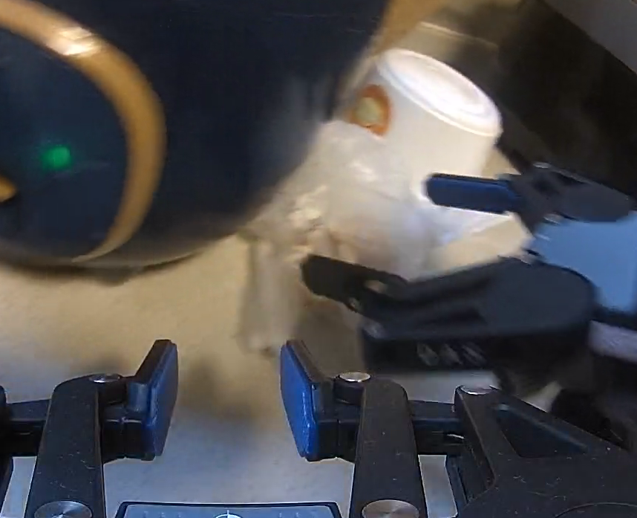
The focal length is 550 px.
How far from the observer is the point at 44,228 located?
0.179m

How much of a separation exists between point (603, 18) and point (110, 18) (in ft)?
1.645

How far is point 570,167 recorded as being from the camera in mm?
525

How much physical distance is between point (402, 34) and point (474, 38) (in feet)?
1.052

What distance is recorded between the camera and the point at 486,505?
65mm

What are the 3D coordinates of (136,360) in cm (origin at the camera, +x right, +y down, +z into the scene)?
(-7.7, 4.5, 22.8)

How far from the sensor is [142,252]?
8.38 inches

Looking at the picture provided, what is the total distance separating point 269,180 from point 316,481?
12.9 centimetres

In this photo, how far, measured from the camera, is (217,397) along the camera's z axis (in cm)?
23.3

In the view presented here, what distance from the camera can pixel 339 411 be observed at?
10.5 centimetres

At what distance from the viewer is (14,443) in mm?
86

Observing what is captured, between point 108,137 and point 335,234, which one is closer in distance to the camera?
point 108,137

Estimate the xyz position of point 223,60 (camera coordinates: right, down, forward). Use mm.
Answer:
(-29, -62, 164)

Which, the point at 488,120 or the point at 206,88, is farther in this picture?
the point at 488,120

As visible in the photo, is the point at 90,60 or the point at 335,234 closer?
the point at 90,60

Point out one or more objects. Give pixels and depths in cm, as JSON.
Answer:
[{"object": "rice cooker", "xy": [113, 62], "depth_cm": 14.4}, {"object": "bag", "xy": [321, 204], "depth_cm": 30.5}, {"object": "black appliance", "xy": [609, 48], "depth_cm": 46.3}]

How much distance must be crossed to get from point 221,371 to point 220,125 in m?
0.115

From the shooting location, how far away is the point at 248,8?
0.518ft
